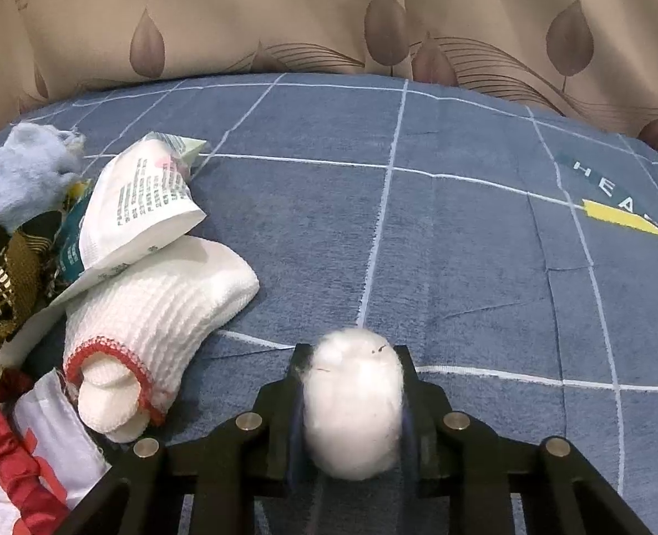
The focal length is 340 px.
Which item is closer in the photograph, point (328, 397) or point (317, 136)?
point (328, 397)

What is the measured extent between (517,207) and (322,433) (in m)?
0.17

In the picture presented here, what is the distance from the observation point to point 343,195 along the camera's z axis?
0.608 feet

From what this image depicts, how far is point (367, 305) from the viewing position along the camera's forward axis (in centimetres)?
13.9

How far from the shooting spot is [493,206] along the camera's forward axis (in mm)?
177

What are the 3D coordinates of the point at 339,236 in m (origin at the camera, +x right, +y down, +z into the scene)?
(0.005, -0.015, 0.165)

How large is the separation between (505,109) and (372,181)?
18.1 cm

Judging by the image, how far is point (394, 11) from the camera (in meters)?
0.23

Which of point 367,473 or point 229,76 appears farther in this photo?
point 229,76

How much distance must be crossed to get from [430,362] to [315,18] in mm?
315

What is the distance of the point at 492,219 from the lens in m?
0.17

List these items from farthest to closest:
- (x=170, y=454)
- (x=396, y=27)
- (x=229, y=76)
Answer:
(x=229, y=76)
(x=396, y=27)
(x=170, y=454)

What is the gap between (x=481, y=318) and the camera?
0.436 ft

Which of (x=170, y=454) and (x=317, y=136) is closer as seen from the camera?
(x=170, y=454)

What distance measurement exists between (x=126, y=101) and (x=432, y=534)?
1.509 ft

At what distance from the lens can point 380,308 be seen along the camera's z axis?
0.14 meters

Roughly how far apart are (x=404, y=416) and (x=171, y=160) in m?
0.15

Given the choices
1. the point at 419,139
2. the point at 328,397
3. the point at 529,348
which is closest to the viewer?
the point at 328,397

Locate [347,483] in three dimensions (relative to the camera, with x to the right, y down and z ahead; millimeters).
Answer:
(5, 70, 95)

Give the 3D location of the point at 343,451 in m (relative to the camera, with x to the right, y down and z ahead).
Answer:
(0.003, 0.050, 0.083)

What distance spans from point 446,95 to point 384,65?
0.07 meters

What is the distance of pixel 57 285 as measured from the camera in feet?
0.36

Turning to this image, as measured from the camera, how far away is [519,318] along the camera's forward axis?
0.13m
